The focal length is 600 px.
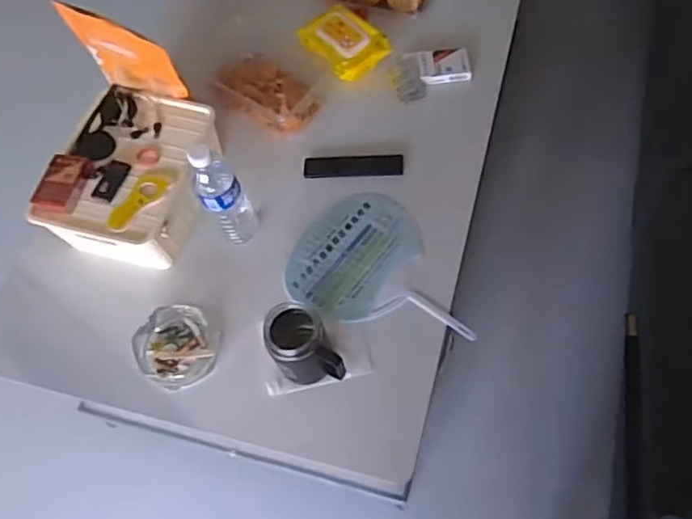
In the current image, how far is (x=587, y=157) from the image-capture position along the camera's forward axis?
1358 mm

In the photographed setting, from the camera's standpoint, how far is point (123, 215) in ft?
2.903

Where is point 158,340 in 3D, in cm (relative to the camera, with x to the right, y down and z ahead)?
(-26.7, 11.6, 88.0)

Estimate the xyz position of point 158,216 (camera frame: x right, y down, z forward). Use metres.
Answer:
(-0.267, -0.062, 0.883)

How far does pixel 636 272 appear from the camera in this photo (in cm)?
124.8

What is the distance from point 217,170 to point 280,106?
0.211 meters

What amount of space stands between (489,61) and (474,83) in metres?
0.058

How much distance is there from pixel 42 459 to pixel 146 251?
1.459m

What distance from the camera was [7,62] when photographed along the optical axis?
233.0 cm

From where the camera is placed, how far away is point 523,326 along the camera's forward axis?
4.401 ft

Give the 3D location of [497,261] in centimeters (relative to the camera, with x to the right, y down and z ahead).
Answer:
(35.9, 0.5, 140.5)

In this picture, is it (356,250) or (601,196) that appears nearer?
(356,250)

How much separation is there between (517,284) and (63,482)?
151.9 cm

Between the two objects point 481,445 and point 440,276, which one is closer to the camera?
point 440,276

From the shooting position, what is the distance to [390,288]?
0.895m

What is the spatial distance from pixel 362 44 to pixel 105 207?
508 mm

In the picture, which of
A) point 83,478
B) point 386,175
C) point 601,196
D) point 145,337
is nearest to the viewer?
point 145,337

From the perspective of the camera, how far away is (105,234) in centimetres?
88.8

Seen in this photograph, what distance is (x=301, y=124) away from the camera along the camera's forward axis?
1.034 meters

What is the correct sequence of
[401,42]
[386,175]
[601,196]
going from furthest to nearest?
[601,196] → [401,42] → [386,175]

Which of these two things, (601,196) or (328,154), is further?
(601,196)

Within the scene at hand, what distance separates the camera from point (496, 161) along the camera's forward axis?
4.703 ft

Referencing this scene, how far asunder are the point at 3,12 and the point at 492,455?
2317 millimetres
